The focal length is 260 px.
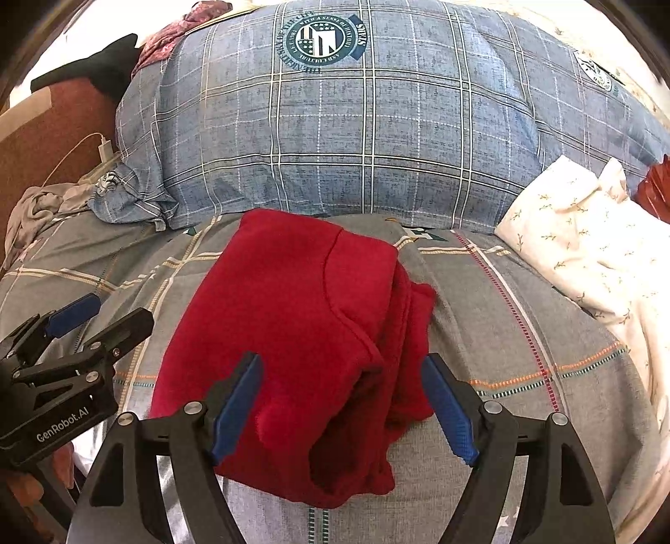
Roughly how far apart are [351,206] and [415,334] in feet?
0.935

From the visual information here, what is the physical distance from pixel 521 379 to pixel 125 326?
11.98 inches

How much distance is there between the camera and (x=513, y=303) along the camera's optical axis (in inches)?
9.70

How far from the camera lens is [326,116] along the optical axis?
345 mm

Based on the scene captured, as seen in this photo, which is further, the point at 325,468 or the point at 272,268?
the point at 272,268

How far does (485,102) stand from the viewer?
0.933 ft

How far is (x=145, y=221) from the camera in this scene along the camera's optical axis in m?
0.403

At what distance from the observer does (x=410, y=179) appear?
1.203ft

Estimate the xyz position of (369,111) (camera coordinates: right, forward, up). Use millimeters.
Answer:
(46, 334, 272)

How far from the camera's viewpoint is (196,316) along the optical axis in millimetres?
172

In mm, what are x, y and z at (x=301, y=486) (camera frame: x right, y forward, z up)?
(-20, 103, -103)

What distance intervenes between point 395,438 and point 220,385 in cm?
13.6

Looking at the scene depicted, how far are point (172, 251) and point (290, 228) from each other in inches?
10.02

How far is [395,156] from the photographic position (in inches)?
13.96

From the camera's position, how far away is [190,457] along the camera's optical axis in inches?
1.89

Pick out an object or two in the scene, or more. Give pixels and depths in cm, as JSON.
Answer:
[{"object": "red garment", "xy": [292, 317], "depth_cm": 16.7}]

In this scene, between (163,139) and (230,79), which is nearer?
(230,79)

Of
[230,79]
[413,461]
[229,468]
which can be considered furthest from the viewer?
[230,79]
